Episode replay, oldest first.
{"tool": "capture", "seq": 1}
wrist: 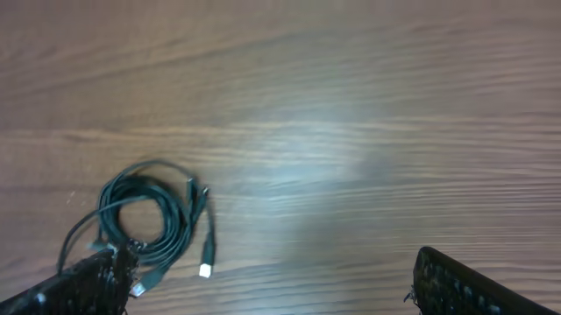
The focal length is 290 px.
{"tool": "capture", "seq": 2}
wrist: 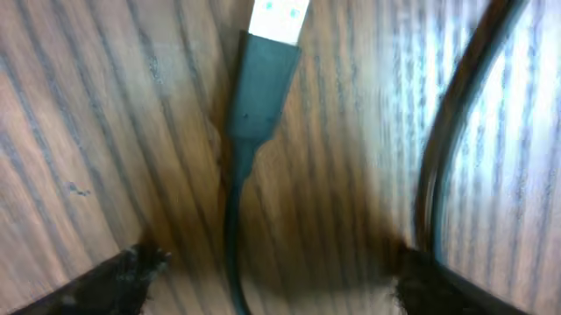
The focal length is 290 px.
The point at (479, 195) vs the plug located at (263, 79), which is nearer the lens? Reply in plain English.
Weighing the point at (479, 195) against the plug located at (263, 79) for camera distance, the nearer is the plug located at (263, 79).
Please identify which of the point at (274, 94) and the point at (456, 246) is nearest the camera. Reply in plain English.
Out of the point at (274, 94) and the point at (456, 246), closest to the camera is the point at (274, 94).
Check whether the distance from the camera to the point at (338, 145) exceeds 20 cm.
no
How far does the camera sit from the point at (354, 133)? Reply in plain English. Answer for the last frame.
In camera coordinates, the point at (354, 133) has a depth of 8.5 cm.
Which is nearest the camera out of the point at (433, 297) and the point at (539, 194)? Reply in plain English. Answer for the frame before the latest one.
In the depth comparison of the point at (433, 297) and the point at (539, 194), the closer one is the point at (433, 297).
